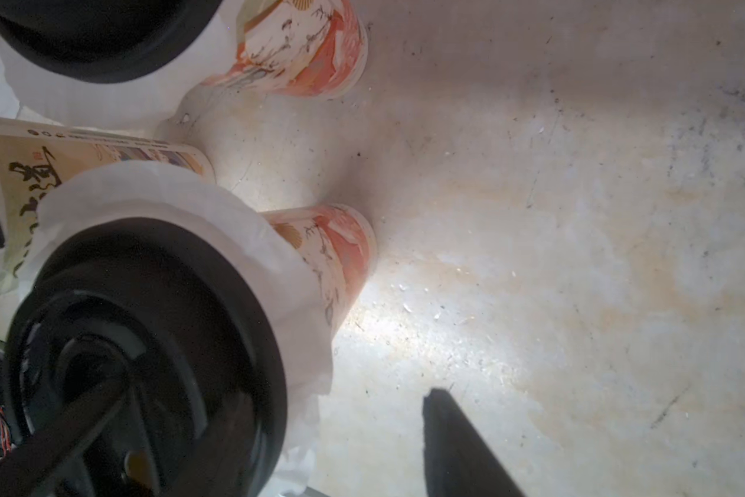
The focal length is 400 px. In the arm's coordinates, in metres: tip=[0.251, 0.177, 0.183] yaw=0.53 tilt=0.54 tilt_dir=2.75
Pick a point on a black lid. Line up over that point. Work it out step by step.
Black lid: pixel (141, 307)
Going straight down, the gripper lands at: (427, 274)
Offset right in the image: about -0.045 m
Offset up in the image: about 0.026 m (as if seen from straight overhead; perspective puts the point's pixel below the landing spot)
Image right, in the arm's axes = (cos(yaw), sin(yaw)) = (cos(0.53), sin(0.53)) = (0.863, 0.506)
Image up, in the arm's axes = (-sin(yaw), cos(yaw)) = (-0.506, 0.863)
Move = offset right * image right + offset up * image up = -0.045 * (0.863, 0.506) + 0.026 * (-0.506, 0.863) = (-0.052, 0.000) m
Target = tip + move = (0.251, 0.177) + (-0.052, 0.000) = (0.199, 0.177) m
Distance to move = sqrt((-0.052)^2 + 0.000^2) = 0.052 m
Lined up already (within 0.02 m)? 0.052 >= 0.02, so no
